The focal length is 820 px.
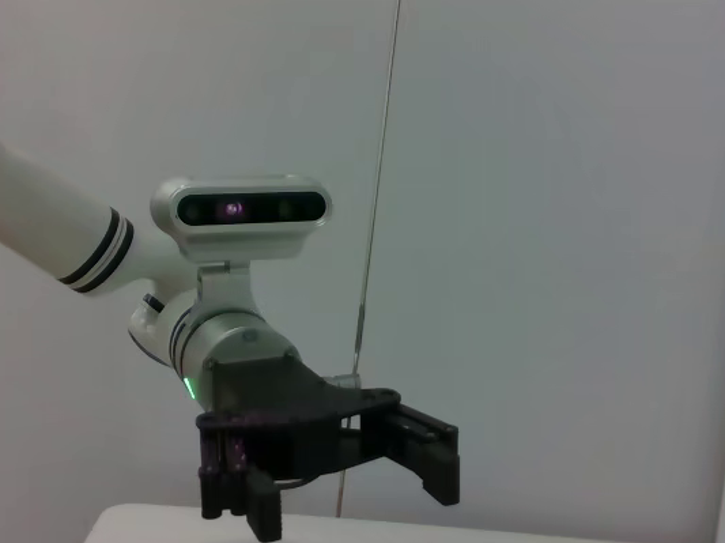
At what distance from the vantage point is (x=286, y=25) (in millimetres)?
717

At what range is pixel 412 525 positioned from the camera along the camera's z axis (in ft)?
2.439

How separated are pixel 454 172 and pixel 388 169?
0.195 ft

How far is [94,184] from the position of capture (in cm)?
73.0

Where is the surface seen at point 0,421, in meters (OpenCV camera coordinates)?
(-0.332, 0.137, 0.759)

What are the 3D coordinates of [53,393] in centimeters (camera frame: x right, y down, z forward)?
(-28.2, 11.2, 75.4)

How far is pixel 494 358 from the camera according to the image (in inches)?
29.79

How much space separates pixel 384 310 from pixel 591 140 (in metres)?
0.238

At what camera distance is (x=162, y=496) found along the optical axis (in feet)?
2.504

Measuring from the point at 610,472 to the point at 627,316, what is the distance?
14.9 centimetres

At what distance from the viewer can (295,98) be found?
0.724m

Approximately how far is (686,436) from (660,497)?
0.208 feet

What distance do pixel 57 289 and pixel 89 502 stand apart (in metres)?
0.201

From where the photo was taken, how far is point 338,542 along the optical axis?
2.273 ft

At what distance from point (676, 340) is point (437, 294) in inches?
8.87

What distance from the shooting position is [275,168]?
28.76 inches

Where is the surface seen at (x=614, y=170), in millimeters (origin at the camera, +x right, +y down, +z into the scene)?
(225, -90, 742)

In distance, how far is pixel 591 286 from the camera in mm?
753
